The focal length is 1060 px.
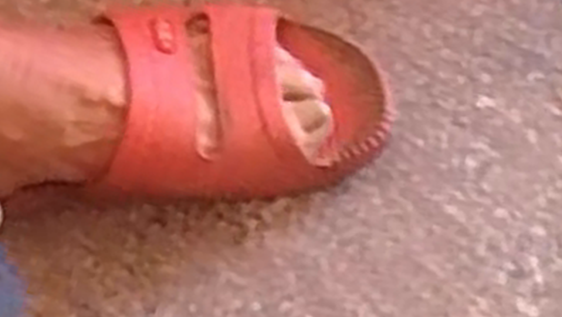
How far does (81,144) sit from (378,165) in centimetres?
13.0

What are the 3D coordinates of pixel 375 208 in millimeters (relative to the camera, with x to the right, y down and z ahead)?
(43, 23, 481)

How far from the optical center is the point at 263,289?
0.47 metres

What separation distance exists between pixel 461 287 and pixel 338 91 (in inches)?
4.17

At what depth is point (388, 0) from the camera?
1.750 ft

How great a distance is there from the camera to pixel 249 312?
0.47 metres

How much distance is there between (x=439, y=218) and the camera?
47.3cm

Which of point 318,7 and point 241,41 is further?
point 318,7

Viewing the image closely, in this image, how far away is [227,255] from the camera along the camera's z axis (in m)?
0.48

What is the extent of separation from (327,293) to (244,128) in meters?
0.08

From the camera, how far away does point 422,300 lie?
0.46 meters

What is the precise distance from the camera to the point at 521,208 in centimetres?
46.8

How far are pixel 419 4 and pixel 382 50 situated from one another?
0.107 ft

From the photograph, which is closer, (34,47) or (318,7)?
(34,47)

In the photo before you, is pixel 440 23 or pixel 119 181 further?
pixel 440 23

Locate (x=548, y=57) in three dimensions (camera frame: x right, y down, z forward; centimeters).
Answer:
(12.9, -4.9, 50.2)

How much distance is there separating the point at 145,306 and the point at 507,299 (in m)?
0.16

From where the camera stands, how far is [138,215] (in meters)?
0.50

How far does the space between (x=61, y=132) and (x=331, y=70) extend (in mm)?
125

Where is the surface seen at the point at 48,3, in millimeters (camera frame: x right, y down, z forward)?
(-120, -81, 572)

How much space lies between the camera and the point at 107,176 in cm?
46.5
